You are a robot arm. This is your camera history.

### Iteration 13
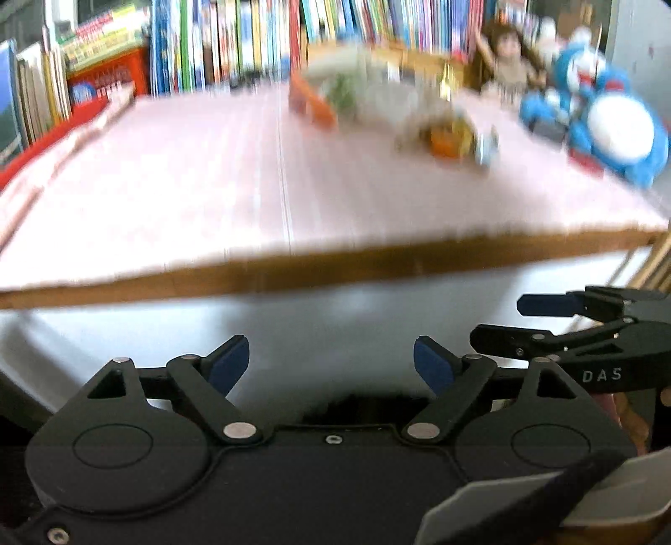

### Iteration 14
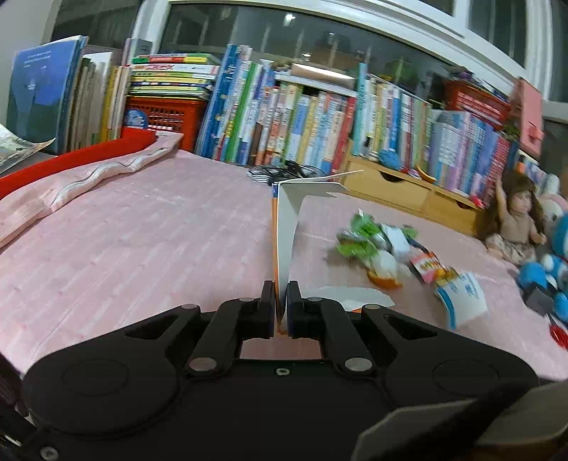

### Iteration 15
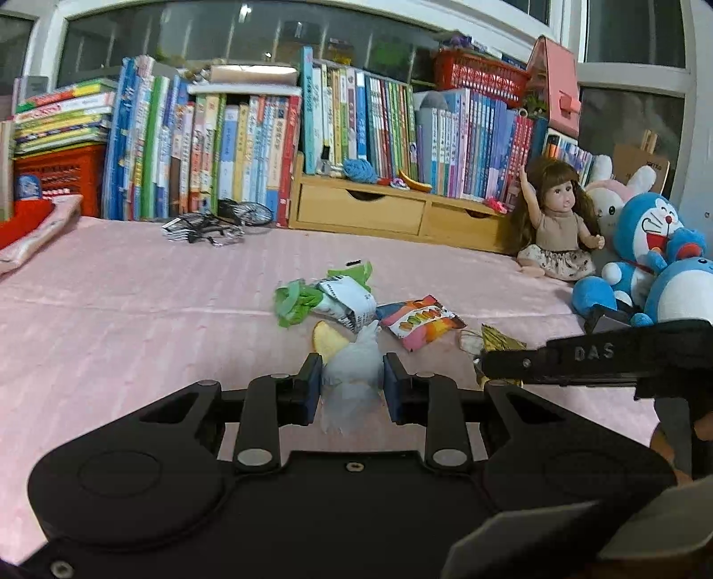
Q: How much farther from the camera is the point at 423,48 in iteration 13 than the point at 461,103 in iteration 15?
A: 0.086 m.
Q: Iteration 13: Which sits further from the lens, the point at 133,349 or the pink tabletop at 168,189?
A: The point at 133,349.
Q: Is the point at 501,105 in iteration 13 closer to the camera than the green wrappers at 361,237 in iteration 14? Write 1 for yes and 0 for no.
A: 0
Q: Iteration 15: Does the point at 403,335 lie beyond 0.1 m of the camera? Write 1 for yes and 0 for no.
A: 1
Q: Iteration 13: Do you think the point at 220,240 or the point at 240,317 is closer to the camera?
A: The point at 220,240.
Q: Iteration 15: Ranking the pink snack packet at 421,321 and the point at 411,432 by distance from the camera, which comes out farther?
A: The pink snack packet at 421,321.
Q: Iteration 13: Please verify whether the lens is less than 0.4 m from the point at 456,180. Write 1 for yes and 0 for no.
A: 1
